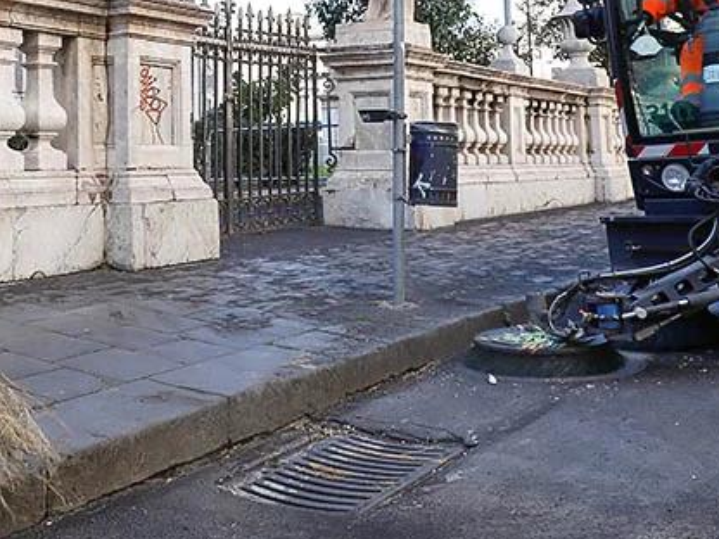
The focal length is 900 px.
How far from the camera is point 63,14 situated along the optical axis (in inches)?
243

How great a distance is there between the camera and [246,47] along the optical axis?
9.11 metres

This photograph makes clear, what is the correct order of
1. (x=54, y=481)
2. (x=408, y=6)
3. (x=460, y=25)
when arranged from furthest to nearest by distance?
(x=460, y=25)
(x=408, y=6)
(x=54, y=481)

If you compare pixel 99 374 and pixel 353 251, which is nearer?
pixel 99 374

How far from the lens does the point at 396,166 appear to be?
6.12m

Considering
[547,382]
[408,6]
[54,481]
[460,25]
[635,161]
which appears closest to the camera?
[54,481]

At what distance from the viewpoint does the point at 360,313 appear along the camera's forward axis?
18.3ft

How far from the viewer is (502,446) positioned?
12.6 ft

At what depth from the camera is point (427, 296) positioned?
6.39 m

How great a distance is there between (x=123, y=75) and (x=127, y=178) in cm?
80

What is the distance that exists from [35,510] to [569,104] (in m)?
13.6

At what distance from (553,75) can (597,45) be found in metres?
9.72

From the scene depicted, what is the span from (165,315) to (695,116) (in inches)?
124

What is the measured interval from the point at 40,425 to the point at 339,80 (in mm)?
8283

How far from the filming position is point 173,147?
23.1 ft

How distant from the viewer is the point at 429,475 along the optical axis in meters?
3.46

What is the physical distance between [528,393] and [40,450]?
2640 millimetres

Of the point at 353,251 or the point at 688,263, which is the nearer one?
the point at 688,263

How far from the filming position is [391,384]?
474 centimetres

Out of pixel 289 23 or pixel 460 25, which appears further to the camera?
pixel 460 25

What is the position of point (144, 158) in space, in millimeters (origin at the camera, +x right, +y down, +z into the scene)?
(-1662, -853, 6744)

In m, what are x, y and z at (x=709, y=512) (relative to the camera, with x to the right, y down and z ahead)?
(1.04, 0.74, 3.25)

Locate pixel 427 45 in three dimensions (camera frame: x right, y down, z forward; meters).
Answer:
(0.74, -2.68, 11.03)
